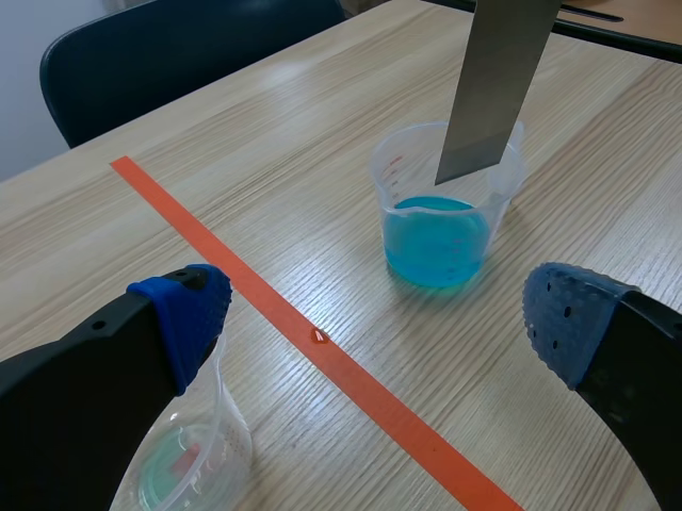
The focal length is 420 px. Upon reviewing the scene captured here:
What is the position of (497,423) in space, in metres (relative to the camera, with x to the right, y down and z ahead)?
(0.088, 0.092, 0.240)

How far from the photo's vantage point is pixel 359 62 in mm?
545

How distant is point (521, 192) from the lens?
1.189ft

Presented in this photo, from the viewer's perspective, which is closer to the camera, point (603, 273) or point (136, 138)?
point (603, 273)

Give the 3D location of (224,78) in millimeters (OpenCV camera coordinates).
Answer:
(-158, -244, 547)

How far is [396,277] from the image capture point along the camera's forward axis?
313 millimetres

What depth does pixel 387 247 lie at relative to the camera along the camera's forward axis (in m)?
0.30

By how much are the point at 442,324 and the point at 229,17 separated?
516 mm

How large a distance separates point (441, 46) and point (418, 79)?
95 mm

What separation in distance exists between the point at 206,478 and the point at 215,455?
1.1cm

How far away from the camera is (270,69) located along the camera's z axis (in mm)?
551

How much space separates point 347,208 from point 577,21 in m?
0.46

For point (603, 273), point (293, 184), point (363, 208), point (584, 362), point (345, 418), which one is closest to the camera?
point (584, 362)

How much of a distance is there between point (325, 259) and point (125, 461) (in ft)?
0.83

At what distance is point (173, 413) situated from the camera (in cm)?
25.7

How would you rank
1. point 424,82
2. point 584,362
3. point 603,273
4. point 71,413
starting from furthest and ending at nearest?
point 424,82, point 603,273, point 584,362, point 71,413

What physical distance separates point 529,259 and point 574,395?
107mm

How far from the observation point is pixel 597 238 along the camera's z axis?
1.059ft

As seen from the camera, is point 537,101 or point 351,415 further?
point 537,101

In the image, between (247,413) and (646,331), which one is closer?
(646,331)

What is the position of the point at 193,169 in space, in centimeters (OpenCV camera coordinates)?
(-15.2, -9.5, 42.1)

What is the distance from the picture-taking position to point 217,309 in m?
0.10

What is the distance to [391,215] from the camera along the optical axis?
26.6 centimetres
